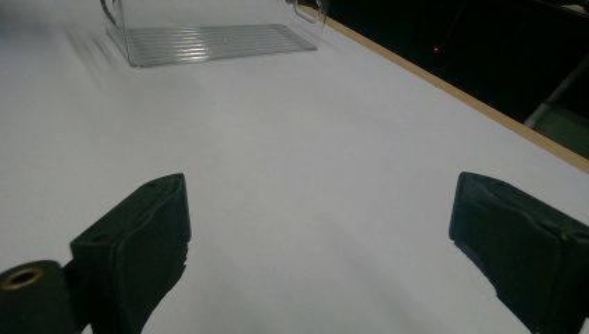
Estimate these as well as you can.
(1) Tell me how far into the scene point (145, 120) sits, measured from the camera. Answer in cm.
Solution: 23.9 centimetres
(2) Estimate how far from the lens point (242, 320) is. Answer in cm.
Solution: 14.5 centimetres
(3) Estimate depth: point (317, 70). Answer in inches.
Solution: 15.0 inches
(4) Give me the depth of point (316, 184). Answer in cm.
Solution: 22.6 centimetres
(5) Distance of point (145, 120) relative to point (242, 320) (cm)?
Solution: 17.3 centimetres
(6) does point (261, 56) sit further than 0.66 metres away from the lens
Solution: no
